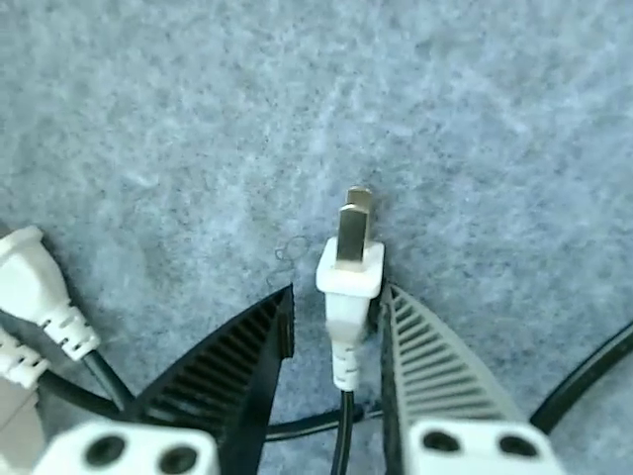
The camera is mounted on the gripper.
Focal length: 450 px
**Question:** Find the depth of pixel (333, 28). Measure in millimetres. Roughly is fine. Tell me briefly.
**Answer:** Approximately 122mm.

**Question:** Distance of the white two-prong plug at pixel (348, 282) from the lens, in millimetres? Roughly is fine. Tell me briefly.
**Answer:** Close to 128mm.

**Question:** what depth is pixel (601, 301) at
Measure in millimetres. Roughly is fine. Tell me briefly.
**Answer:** Roughly 137mm.

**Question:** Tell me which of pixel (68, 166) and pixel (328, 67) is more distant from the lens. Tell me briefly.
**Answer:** pixel (68, 166)

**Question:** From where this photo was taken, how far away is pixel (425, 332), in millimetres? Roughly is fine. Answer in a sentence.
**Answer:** Pixel (425, 332) sits about 106mm away.

